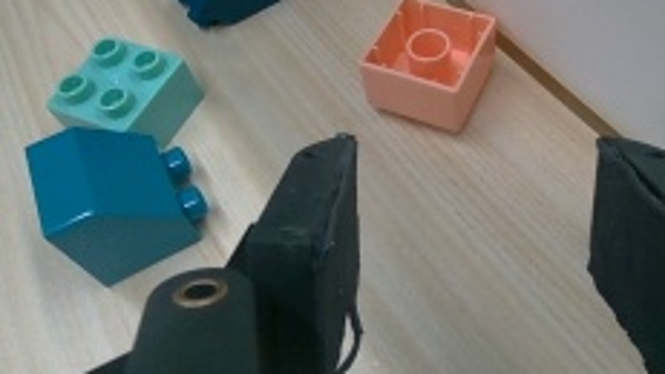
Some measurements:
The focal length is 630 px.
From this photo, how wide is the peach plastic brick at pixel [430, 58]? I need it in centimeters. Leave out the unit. 3.4
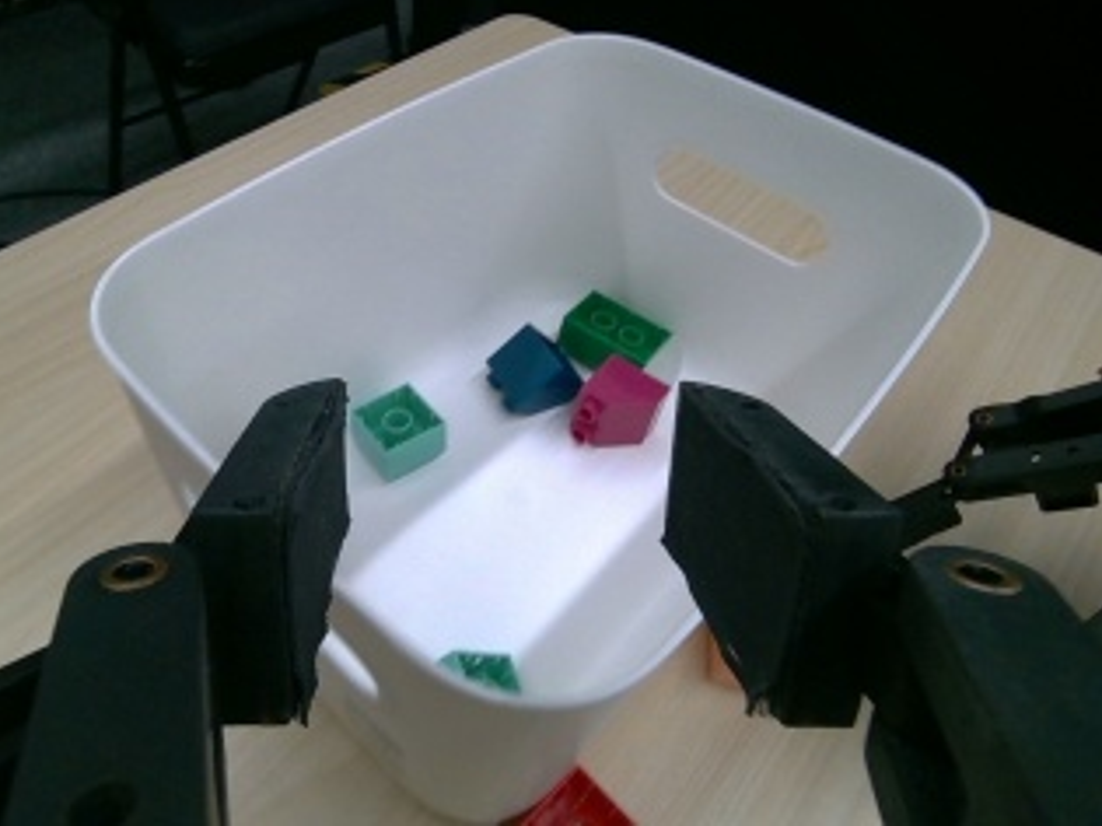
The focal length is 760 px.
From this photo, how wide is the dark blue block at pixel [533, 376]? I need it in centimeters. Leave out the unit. 3.9
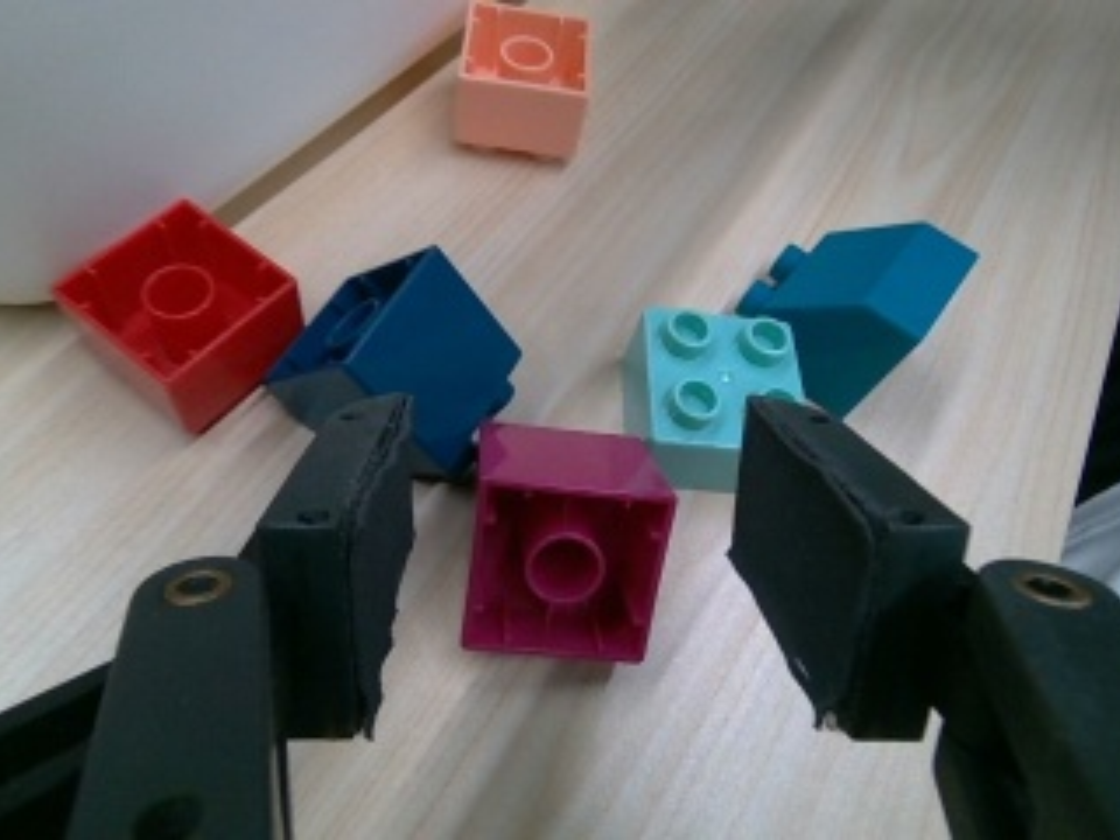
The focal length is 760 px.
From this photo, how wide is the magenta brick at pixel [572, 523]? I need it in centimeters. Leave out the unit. 2.7
